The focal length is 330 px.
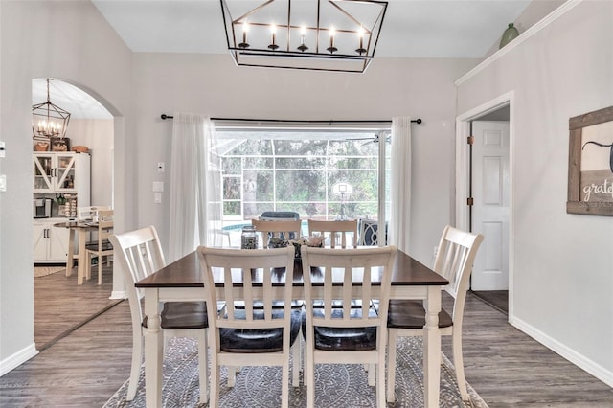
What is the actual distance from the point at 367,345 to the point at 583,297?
1.72 m

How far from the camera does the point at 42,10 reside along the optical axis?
245 centimetres

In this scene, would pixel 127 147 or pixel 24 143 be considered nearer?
pixel 24 143

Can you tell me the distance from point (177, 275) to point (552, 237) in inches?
106

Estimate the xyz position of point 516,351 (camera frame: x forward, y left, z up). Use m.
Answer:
(2.42, -1.54, -1.09)

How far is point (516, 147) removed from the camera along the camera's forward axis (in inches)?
116

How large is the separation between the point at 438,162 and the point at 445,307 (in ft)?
5.53

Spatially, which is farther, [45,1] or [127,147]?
[127,147]

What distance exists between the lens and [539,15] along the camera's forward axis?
3.09m

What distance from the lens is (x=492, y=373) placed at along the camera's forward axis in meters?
2.13

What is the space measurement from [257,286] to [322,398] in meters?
0.83

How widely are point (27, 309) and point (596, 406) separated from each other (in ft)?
11.7

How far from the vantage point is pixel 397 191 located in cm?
380

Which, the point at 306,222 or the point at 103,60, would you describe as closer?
the point at 103,60

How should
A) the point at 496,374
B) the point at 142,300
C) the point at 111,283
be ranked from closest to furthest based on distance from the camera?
the point at 496,374
the point at 142,300
the point at 111,283

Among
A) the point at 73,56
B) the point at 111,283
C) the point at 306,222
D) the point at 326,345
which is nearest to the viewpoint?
the point at 326,345

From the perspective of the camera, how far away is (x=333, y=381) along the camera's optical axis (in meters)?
2.03

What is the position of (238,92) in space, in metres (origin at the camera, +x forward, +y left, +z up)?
(3.85, 0.79, 1.31)

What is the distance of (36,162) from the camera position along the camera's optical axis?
17.2ft

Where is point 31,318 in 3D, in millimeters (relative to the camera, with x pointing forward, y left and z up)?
(2332, 1949, -810)

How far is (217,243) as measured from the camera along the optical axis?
3832 mm

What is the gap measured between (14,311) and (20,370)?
1.23 feet

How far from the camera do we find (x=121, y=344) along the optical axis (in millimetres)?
2512
